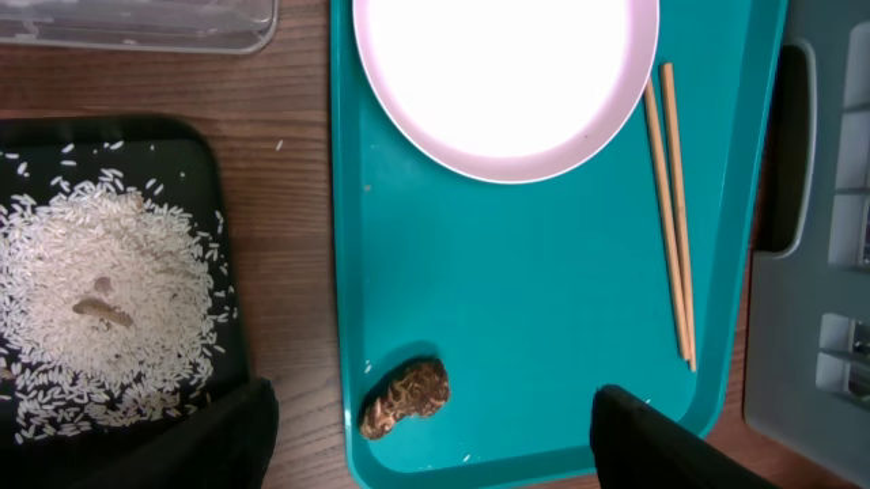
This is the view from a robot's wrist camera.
**Question:** where's the pinkish-white plate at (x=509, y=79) from the tool tip, lateral vertical and depth
Report lengths in m. Leave out the unit. Use signs: + is right and down and forward.
**Answer:** (0.046, -0.044, 0.226)

**Question:** Distance from the end of the fingers to the teal tray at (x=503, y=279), please. Report lengths in m. Leave out the unit.
**Answer:** 0.219

